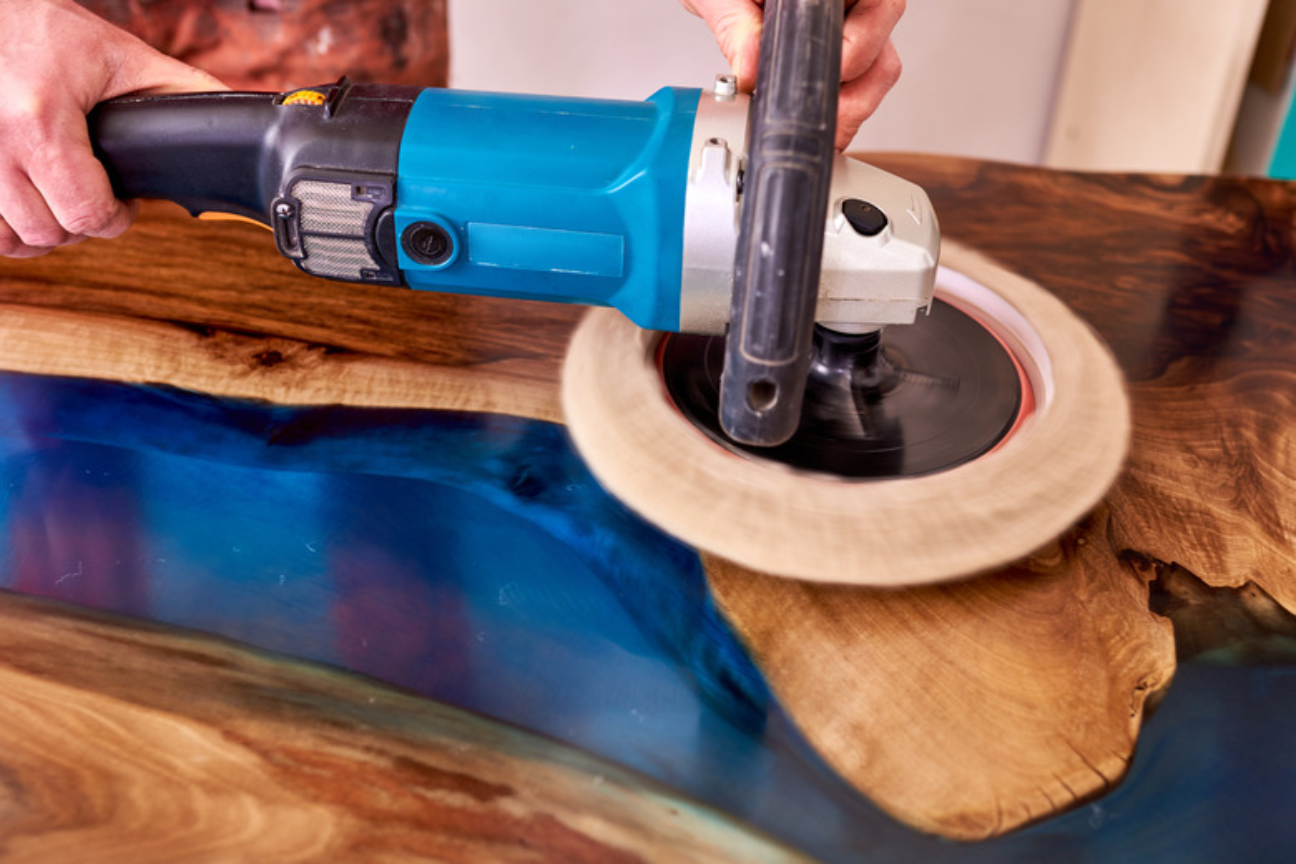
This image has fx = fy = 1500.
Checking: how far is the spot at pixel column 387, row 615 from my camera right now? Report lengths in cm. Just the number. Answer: 61
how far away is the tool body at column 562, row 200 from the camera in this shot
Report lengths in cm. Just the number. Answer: 67
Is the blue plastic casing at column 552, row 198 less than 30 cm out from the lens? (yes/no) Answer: No.
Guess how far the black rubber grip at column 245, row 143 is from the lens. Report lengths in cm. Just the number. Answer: 70
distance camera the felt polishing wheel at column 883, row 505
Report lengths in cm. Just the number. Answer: 65
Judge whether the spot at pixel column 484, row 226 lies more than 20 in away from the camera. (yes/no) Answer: Yes.
